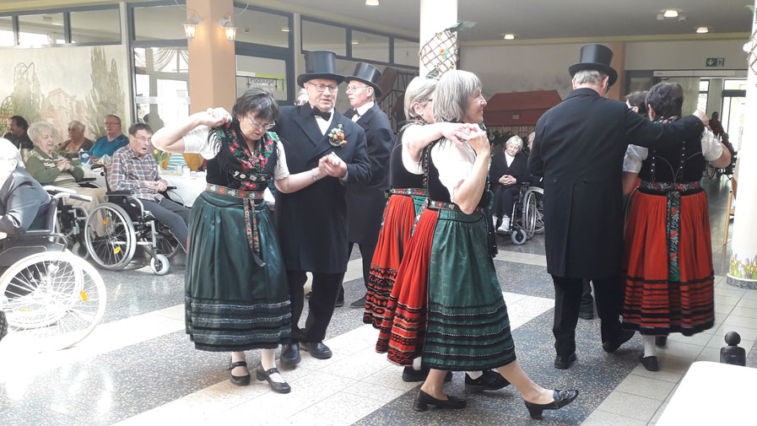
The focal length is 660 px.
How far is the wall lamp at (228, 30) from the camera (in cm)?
869.5
